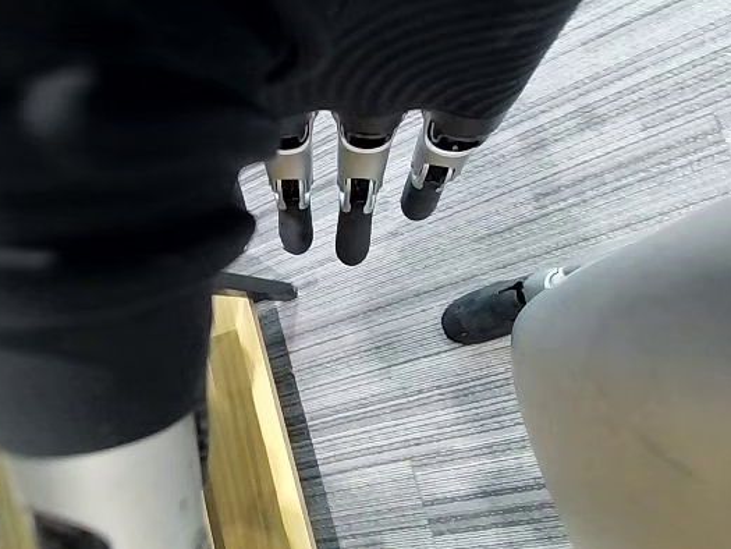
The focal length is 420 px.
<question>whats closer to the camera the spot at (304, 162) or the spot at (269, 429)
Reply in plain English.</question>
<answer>The spot at (304, 162) is nearer.</answer>
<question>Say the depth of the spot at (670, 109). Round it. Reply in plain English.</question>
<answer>The depth is 20in.</answer>
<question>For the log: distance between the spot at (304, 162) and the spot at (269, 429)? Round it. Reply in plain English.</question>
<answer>Looks like 18in.</answer>
